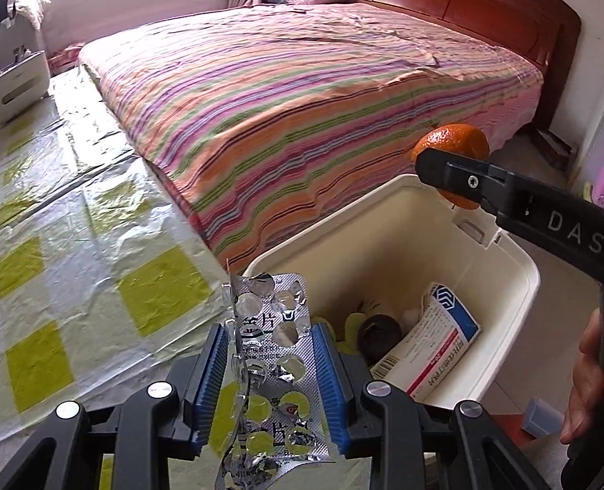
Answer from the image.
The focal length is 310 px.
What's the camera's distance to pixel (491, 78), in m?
~0.750 m.
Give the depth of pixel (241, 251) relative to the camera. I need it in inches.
~14.5 in.
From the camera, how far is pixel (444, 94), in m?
~0.568 m.
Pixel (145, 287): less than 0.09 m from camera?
No.
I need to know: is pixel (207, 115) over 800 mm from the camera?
No.
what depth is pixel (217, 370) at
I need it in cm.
~9.3 cm.
